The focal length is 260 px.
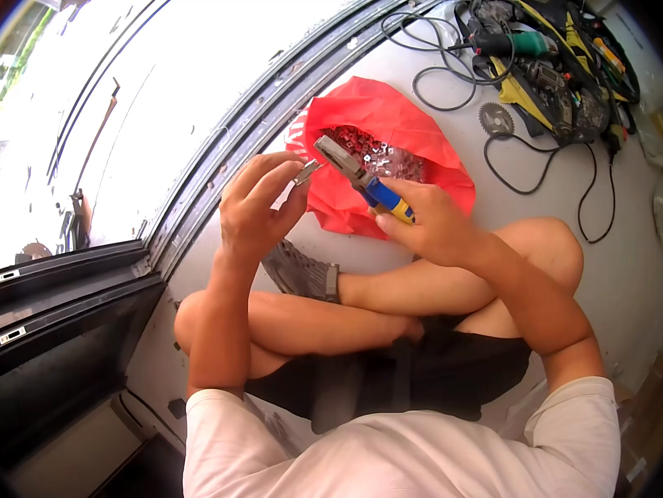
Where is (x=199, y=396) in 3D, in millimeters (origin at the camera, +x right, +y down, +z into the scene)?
(-180, 201, 272)

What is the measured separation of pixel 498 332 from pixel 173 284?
81.4 centimetres

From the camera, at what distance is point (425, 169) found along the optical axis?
0.495m

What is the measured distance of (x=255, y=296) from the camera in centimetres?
42.9

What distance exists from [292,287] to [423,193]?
1.058 ft

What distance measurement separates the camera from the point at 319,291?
49.0 centimetres

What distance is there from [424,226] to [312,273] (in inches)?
11.45

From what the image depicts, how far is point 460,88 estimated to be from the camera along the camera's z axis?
46.7 centimetres

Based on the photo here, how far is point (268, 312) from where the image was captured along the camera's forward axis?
1.349 ft

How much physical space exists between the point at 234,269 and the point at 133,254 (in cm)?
59.7

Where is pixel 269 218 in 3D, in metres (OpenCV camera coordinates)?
(-0.062, -0.031, 0.252)

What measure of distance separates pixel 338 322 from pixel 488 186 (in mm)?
441

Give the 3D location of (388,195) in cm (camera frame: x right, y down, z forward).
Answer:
(5.9, -5.6, 25.9)

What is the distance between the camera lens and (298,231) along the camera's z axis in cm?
57.8

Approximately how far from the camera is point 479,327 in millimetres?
351

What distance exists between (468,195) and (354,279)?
0.279 metres

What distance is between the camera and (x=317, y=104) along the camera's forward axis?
16.42 inches

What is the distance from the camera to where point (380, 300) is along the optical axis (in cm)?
44.2
